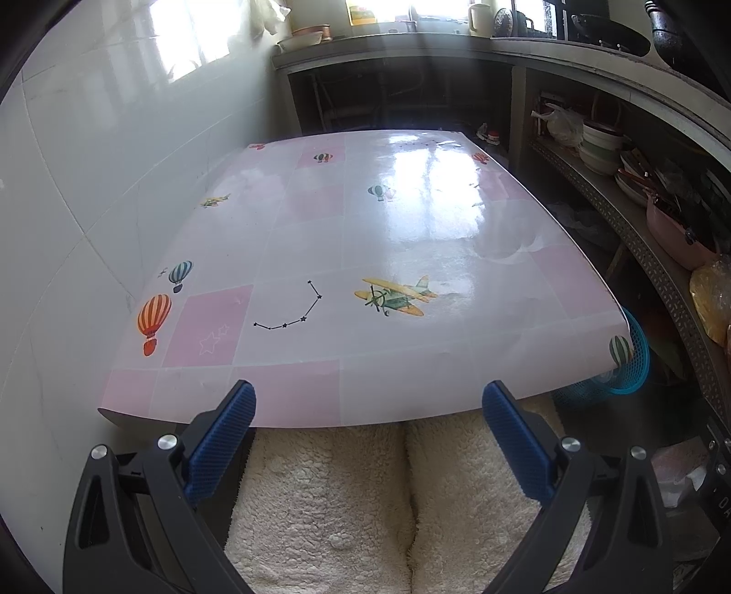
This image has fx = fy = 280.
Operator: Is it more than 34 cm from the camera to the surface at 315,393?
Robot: nope
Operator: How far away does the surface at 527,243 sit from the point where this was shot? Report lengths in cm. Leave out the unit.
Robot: 26.1
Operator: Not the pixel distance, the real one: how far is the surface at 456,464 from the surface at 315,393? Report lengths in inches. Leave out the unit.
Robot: 4.4
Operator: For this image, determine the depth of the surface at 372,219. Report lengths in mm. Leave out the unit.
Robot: 319
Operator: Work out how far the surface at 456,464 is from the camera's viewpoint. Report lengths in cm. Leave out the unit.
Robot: 15.8
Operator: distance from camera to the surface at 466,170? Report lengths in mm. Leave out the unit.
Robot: 386
